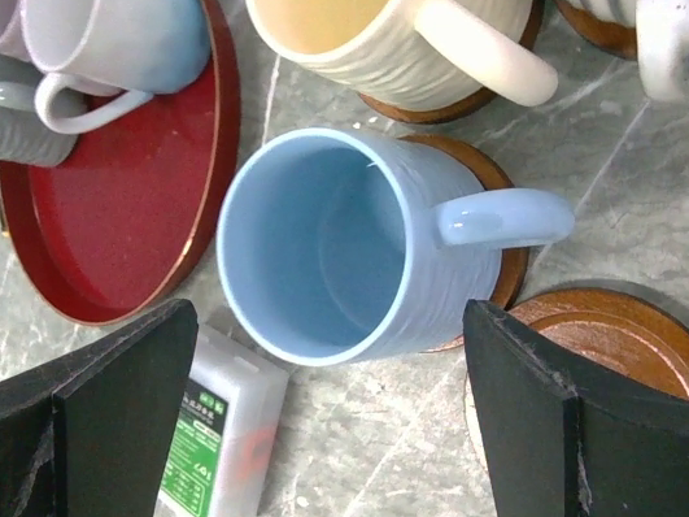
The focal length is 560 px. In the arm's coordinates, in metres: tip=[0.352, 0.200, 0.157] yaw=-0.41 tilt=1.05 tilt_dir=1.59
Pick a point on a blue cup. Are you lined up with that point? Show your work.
Blue cup: at (365, 230)
Spot straight below the gripper: (440, 298)
Gap right in the picture ≈ -0.076 m
Gap up in the picture ≈ 0.030 m
Picture right, in the arm's axes = (cos(yaw), sin(yaw)) = (cos(-0.41), sin(-0.41)) = (0.917, -0.399)
Picture up, in the arm's axes = (-sin(yaw), cos(yaw)) = (0.399, 0.917)
Move = gap right × picture right + gap up × picture up = -0.076 × (0.917, -0.399) + 0.030 × (0.399, 0.917) = (-0.058, 0.058) m
Goal = tip + move = (0.352, 0.200) + (-0.058, 0.058) = (0.294, 0.258) m
Length of the move = √((-0.058)² + 0.058²) = 0.082 m
Lined up (within 0.02 m)? 0.082 ≥ 0.02, so no
